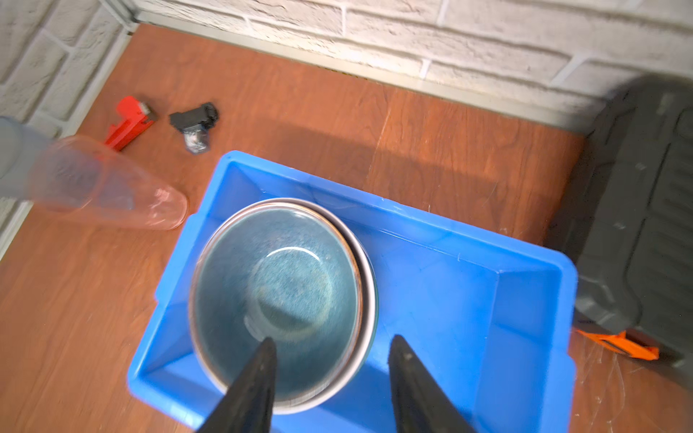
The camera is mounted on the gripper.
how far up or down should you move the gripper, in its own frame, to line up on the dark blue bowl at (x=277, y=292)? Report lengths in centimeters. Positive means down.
8.9
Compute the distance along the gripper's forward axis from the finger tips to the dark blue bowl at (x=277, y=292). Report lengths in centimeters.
12.0
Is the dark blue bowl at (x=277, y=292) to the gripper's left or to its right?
left
